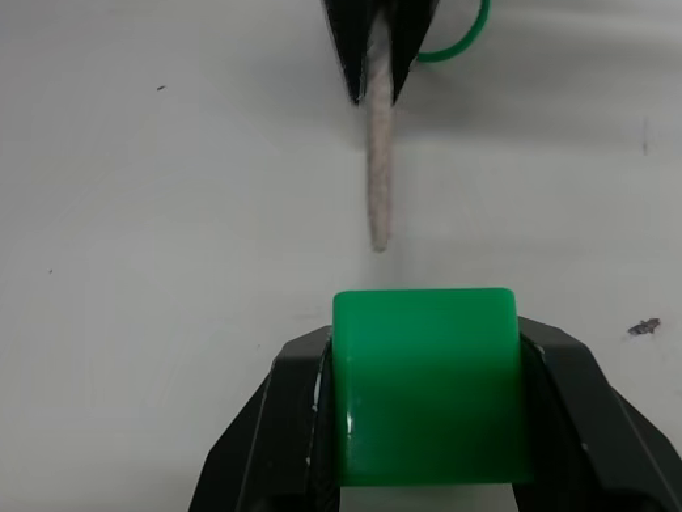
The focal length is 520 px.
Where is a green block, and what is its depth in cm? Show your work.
Pixel: (426, 360)
Edge pixels: (428, 291), (433, 483)
Size in pixels = √((433 − 428)² + (483 − 291)²) = 192 px
Actual size ≈ 2.9 cm
Depth = focal length × actual size / size in pixels = 520 × 2.9 / 192 = 7.9 cm
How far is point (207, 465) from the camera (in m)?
0.064
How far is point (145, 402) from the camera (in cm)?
9.9
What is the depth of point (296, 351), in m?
0.082
